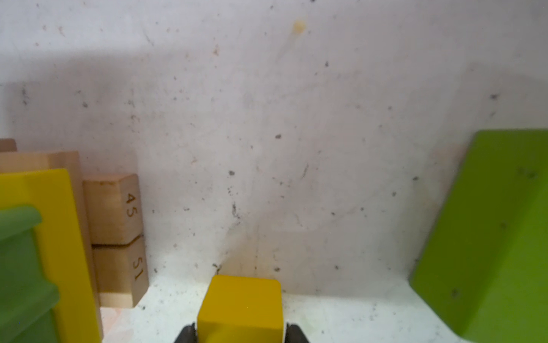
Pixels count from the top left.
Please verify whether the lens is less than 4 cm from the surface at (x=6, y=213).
No.
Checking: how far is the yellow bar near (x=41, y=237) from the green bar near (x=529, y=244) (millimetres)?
My estimate is 133 mm.
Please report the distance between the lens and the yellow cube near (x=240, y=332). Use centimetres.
Depth: 8.2 cm.
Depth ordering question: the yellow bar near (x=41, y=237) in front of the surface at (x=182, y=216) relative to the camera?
Yes.
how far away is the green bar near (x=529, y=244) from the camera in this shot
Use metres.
About 0.079 m from the camera.
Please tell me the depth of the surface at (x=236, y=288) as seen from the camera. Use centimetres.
10.1 cm from the camera.
